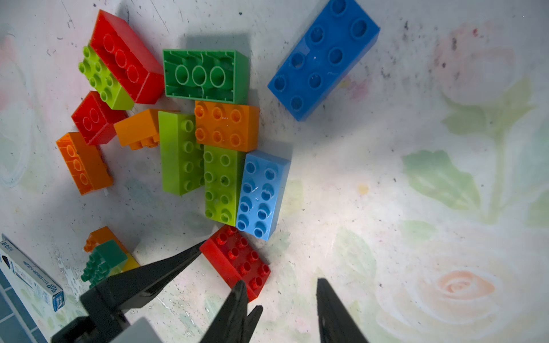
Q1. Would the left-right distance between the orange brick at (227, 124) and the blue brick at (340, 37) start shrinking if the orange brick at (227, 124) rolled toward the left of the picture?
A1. no

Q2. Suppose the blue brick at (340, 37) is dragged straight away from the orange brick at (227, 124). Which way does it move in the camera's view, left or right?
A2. right

